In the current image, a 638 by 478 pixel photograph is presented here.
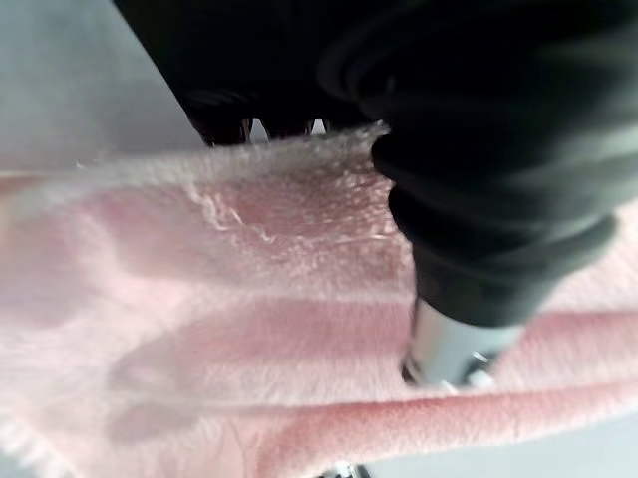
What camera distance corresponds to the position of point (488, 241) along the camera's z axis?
73 millimetres

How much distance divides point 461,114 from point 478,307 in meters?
0.063

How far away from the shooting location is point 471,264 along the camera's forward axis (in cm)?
8.4

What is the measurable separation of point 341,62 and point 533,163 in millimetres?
40

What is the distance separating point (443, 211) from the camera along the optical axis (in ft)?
0.265

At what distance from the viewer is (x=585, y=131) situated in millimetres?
48

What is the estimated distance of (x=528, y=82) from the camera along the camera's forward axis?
4.5cm

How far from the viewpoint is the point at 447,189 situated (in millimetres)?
71

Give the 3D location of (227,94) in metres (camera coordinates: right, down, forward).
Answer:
(-0.021, -0.035, 0.066)

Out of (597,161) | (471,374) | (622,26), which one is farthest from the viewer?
(471,374)

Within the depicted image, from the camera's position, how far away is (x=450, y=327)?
4.30 inches

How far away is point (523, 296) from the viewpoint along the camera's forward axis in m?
0.094

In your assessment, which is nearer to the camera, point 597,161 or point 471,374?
point 597,161

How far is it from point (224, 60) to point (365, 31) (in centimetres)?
2.7

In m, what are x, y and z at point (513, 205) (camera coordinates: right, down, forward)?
(0.038, -0.010, 0.064)

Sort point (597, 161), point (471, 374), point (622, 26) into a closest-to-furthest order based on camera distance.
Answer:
point (622, 26)
point (597, 161)
point (471, 374)

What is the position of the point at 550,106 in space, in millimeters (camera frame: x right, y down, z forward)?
(31, -21, 43)

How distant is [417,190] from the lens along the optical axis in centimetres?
8.7

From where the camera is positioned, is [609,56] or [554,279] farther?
[554,279]

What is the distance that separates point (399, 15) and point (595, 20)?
0.107 ft

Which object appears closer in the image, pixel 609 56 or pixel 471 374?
pixel 609 56

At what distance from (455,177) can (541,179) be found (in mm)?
16
